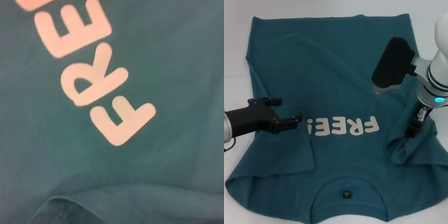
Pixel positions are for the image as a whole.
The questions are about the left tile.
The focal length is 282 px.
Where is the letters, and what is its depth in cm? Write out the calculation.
Location: (101, 88)
Edge pixels: (83, 63), (105, 94)
Span in pixels = √((105 - 83)² + (94 - 63)²) = 38 px
Real span ≈ 2.8 cm
Depth = focal length · real span / span in pixels = 282 · 2.8 / 38 = 20.8 cm
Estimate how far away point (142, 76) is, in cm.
22.2
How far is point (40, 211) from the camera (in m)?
0.183
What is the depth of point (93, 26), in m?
0.215
